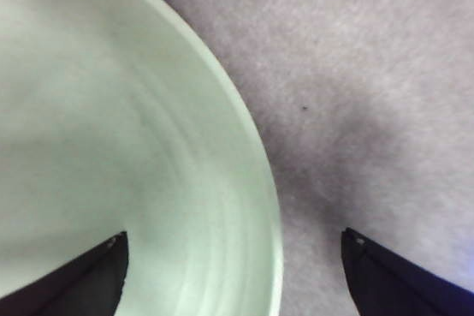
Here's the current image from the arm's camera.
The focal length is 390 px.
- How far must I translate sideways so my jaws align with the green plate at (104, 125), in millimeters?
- 46 mm left
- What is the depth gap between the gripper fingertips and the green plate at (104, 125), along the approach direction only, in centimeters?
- about 1.8 cm
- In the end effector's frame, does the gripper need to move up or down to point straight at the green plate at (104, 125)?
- up
